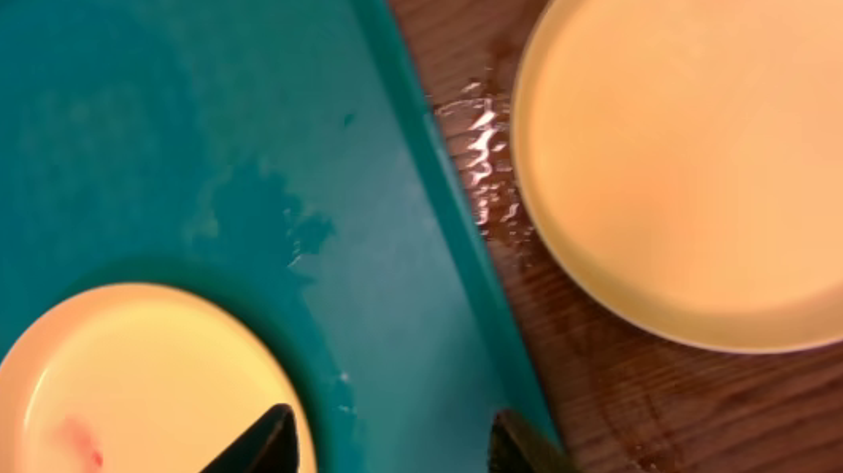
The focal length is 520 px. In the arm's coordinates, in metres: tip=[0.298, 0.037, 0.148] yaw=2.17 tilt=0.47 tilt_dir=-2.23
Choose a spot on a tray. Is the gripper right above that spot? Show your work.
Tray: at (161, 121)
Going straight down, the gripper lands at: (441, 324)
Gap right in the picture ≈ -0.151 m
Gap up in the picture ≈ 0.105 m
Picture right, in the arm's axes = (cos(yaw), sin(yaw)) = (cos(2.17), sin(2.17)) = (-0.564, 0.826)
Picture up, in the arm's axes = (-sin(yaw), cos(yaw)) = (-0.826, -0.564)
Move = gap right · picture right + gap up · picture up = -0.151 · (-0.564, 0.826) + 0.105 · (-0.826, -0.564) = (-0.002, -0.184) m
Target = tip + move = (0.298, 0.037) + (-0.002, -0.184) = (0.296, -0.147) m
Length of the move = √((-0.002)² + (-0.184)²) = 0.184 m
Lined up (within 0.02 m)? 0.184 ≥ 0.02, so no
